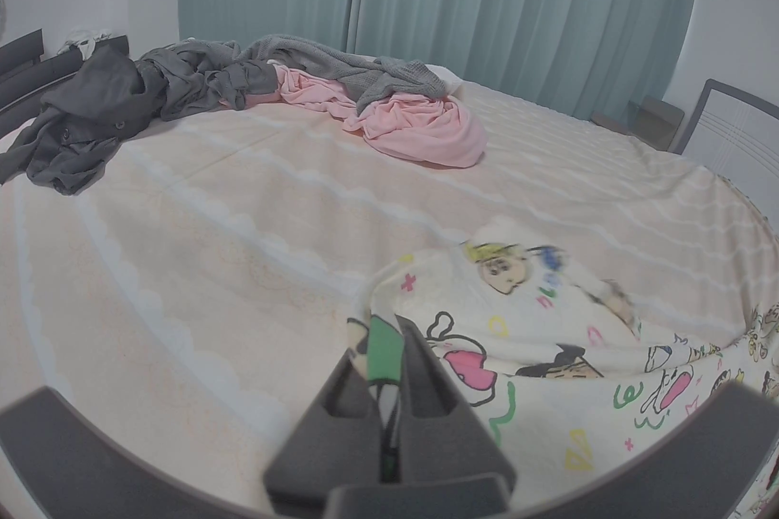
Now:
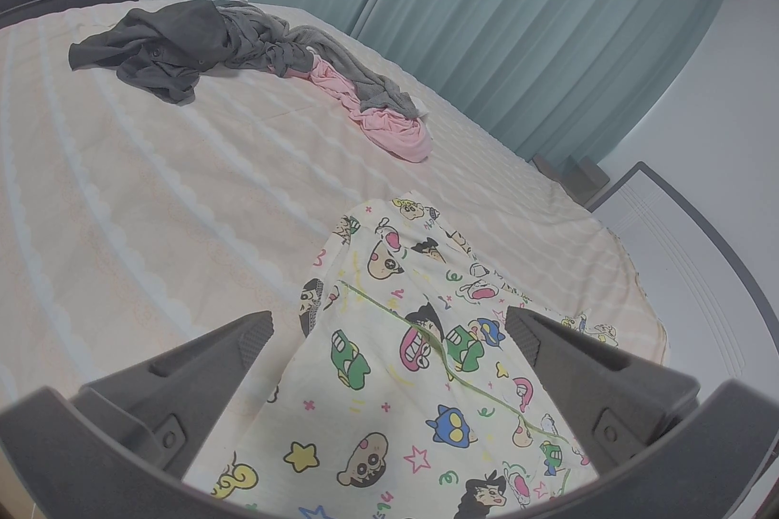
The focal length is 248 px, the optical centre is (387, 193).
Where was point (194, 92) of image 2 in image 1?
[104, 168]
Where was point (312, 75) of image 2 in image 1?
[282, 93]
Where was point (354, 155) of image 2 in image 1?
[354, 189]
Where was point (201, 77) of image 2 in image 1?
[124, 144]
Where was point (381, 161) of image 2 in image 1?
[409, 183]
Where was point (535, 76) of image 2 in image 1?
[561, 22]
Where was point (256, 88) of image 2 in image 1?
[195, 134]
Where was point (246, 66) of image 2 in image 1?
[190, 111]
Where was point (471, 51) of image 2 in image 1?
[481, 20]
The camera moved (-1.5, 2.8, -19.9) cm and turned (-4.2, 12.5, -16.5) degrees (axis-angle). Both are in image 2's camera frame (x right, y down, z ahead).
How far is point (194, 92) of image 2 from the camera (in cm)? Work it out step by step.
Match in image 1: (104, 168)
Lens distortion: too large to triangulate
Depth ≈ 29.4 cm
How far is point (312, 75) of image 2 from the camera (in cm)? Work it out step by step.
Match in image 1: (282, 93)
Lens distortion: too large to triangulate
Depth ≈ 50.1 cm
